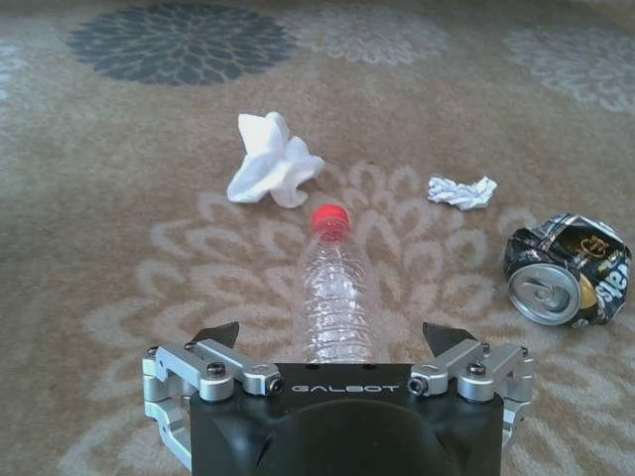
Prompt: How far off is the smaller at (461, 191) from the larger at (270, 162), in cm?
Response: 19.8 centimeters.

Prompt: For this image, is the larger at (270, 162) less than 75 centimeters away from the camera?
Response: Yes.

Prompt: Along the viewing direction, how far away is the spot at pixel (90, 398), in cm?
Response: 25.3 centimeters.

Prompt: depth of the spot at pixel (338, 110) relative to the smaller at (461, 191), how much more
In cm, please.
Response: 13.4 centimeters.

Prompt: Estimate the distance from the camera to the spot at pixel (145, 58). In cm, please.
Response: 60.7 centimeters.

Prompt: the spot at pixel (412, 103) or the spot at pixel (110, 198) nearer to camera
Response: The spot at pixel (110, 198).

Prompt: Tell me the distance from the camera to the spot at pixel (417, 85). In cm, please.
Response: 60.7 centimeters.

